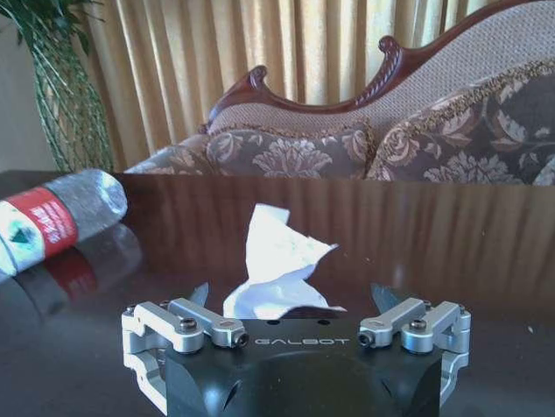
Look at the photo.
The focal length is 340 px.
Q: Not the pixel distance, the real one: how far is the spot at pixel (x=386, y=164) from the spot at pixel (x=443, y=116)?
A: 0.8 feet
Q: I want the depth gap: how far behind the spot at pixel (x=395, y=143) is the spot at pixel (x=143, y=144)?
A: 4.1 feet
Q: I want the depth gap: how far behind the bottle located at (x=54, y=221) is the spot at pixel (x=305, y=116)? Don't guess: give "absent" if it isn't shown.
A: 4.1 feet
